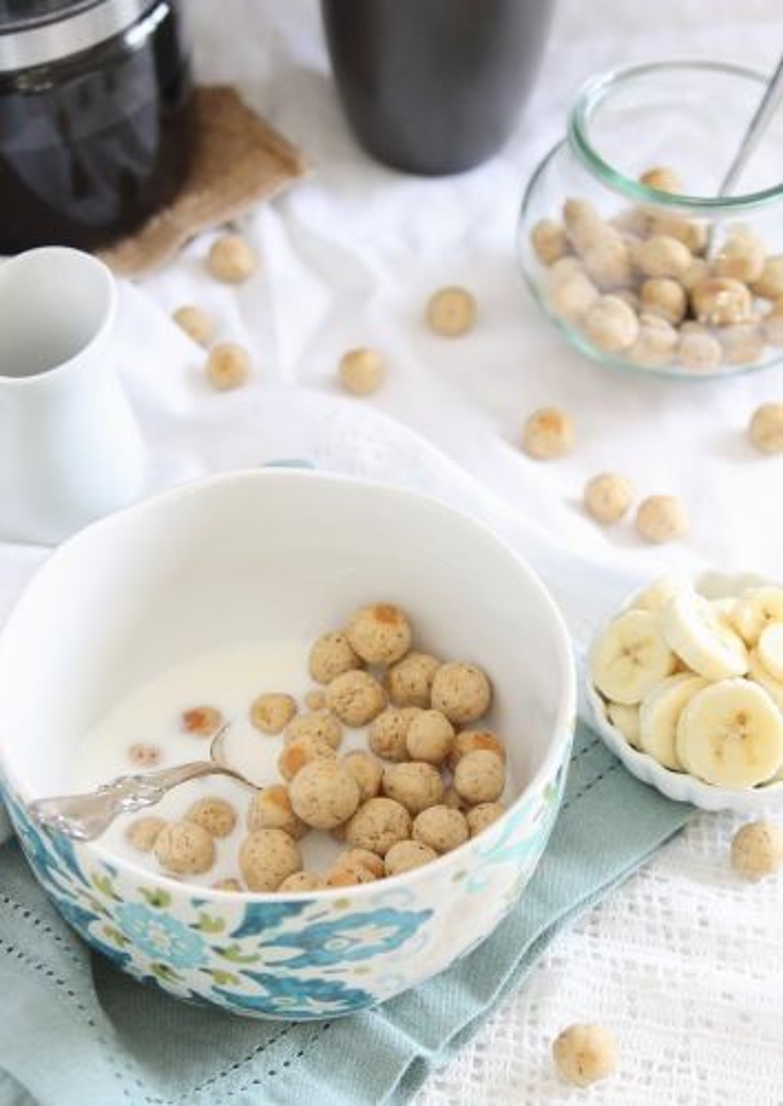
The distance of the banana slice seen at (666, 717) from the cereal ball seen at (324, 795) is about 94 millimetres.
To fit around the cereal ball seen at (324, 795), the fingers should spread 16 millimetres.
